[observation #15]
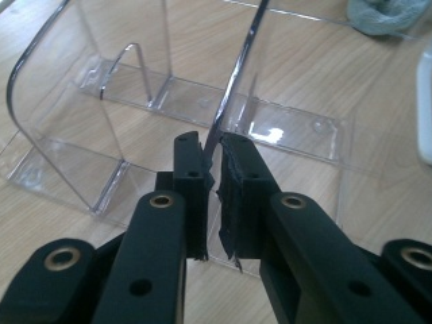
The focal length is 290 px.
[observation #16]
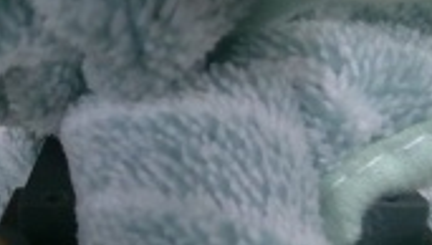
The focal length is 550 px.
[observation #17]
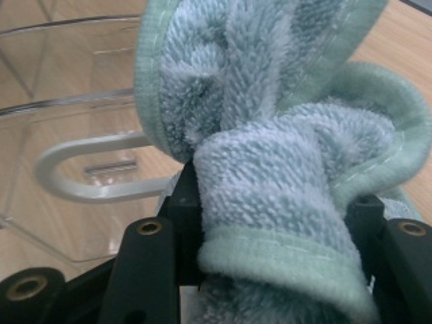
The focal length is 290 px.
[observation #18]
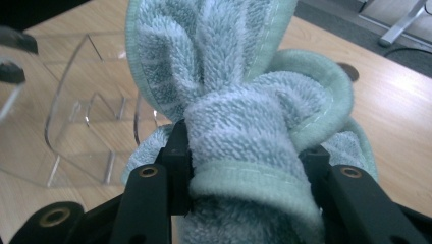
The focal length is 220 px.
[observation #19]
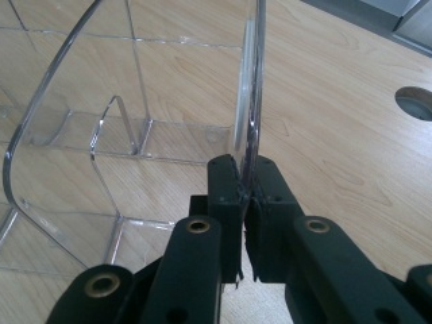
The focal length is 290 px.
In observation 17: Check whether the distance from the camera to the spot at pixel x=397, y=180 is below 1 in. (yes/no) no
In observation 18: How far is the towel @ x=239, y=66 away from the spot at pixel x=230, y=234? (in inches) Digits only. 2
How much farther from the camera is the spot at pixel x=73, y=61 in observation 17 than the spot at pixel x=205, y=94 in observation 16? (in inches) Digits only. 10
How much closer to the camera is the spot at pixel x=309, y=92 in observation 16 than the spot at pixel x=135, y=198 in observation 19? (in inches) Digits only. 6
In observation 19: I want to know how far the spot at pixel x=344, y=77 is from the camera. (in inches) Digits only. 13
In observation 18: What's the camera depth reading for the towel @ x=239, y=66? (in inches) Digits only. 3
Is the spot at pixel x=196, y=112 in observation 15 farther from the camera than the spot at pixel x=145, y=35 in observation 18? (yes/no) yes
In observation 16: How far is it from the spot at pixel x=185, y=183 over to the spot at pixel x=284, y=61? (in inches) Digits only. 1
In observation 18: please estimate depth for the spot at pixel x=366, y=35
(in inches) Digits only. 54
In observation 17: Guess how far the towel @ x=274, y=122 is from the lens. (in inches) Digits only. 3
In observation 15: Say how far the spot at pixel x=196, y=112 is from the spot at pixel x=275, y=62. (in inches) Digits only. 4
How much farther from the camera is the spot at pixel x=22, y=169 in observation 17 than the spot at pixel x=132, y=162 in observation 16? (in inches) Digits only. 7
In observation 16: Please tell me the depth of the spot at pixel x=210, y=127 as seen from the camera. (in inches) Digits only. 3
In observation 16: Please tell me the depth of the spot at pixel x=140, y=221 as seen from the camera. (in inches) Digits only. 3
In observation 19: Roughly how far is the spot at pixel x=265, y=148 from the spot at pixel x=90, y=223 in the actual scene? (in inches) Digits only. 6
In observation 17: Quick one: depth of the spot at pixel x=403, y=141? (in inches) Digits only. 3
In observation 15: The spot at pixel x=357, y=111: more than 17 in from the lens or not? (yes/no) no
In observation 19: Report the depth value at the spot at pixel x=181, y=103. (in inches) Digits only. 11
